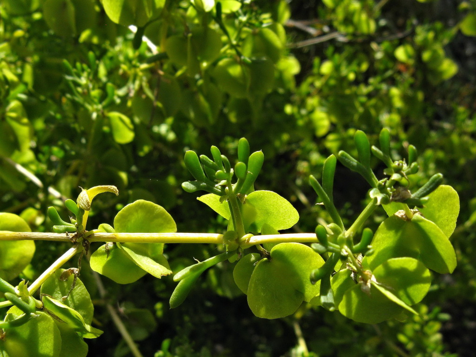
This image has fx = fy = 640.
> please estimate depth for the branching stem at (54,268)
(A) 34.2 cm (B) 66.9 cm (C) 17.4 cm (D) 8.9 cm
(C) 17.4 cm
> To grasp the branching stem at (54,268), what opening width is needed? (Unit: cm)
0.2 cm
